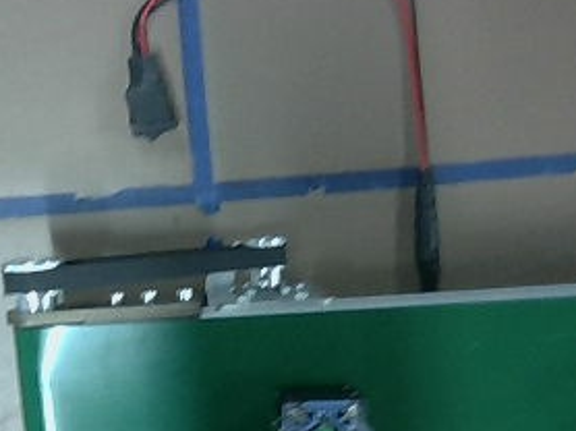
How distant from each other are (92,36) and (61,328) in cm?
14.5

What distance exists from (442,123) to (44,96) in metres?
0.188

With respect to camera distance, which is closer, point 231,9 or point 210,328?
point 210,328

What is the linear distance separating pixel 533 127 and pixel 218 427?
21.0 centimetres

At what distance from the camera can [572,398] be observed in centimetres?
41.1

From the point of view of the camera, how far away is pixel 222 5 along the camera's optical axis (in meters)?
0.457

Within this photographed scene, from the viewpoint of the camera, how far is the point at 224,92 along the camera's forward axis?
1.510 ft

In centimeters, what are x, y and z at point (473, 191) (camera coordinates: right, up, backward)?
(8.8, 1.1, -47.7)

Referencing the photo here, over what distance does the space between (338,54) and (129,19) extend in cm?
9.9

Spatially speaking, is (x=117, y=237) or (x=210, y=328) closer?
(x=210, y=328)

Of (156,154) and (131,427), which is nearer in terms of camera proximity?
(131,427)

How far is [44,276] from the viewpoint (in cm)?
38.7

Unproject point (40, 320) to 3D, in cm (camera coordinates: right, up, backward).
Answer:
(-10.2, -4.3, -38.6)

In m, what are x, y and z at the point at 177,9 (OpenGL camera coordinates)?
(-0.052, 0.095, -0.455)

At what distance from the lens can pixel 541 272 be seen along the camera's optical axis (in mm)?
484

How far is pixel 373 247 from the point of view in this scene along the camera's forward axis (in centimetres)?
47.3

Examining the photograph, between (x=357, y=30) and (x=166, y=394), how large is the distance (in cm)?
19.3

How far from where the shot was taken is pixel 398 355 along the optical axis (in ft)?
1.320

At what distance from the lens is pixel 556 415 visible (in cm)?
41.1

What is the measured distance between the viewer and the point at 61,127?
0.453m

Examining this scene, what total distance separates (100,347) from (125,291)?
28 millimetres
